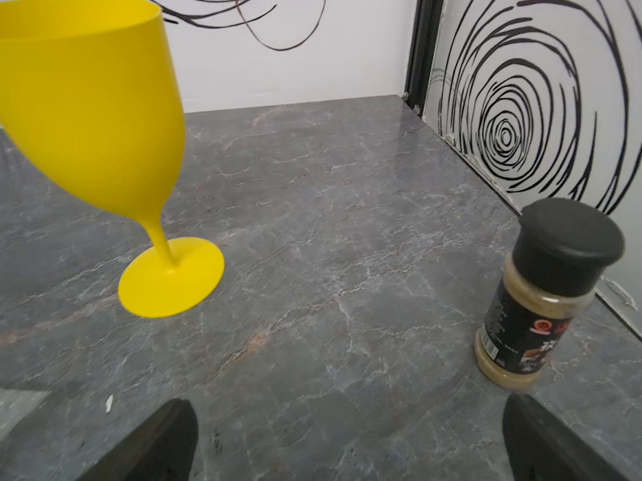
> If the yellow goblet were picked up and set down at the spice jar, which way would it have moved across the image: left or right?
[A] left
[B] right
B
> To reach the yellow goblet, which vertical direction in the picture must the spice jar travel?
[A] down
[B] up
B
